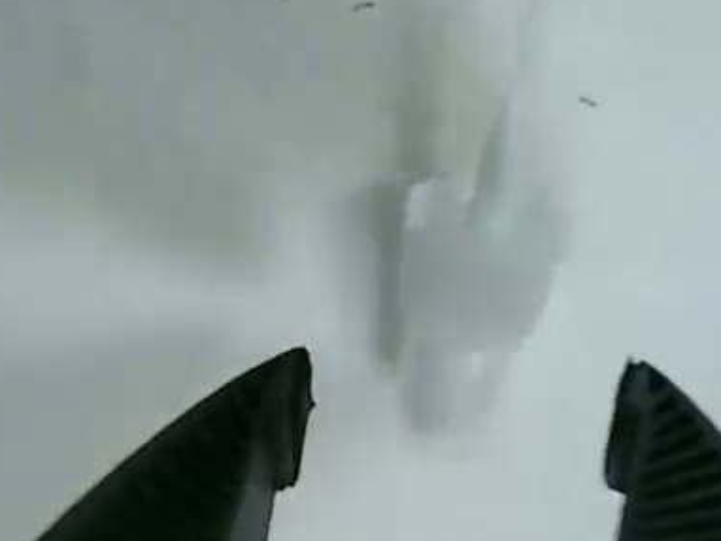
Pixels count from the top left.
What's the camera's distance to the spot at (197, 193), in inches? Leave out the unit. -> 5
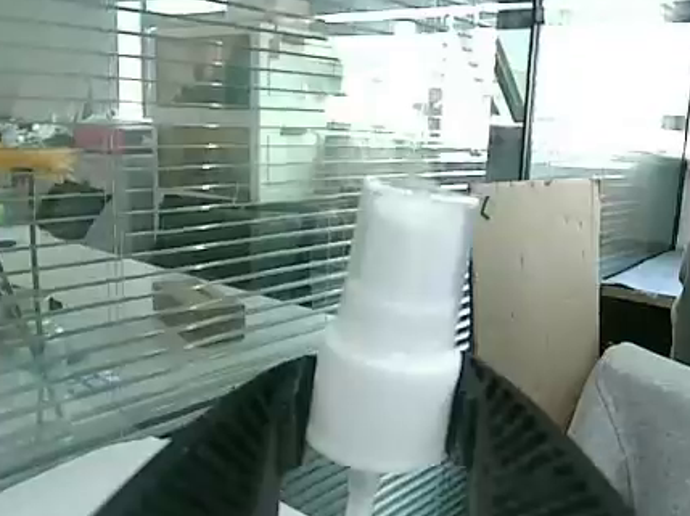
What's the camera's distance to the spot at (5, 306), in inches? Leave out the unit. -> 27
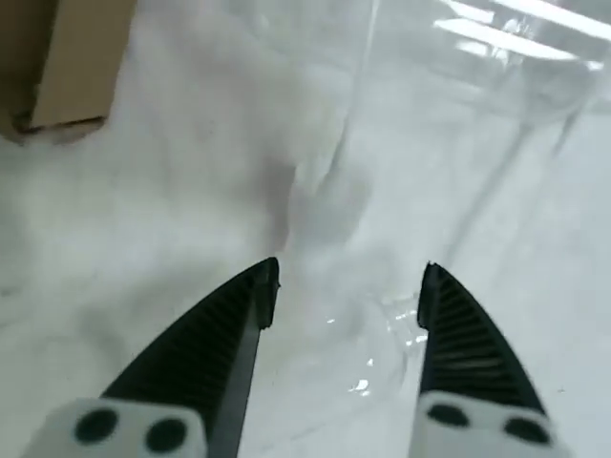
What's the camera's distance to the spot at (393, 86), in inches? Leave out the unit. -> 6
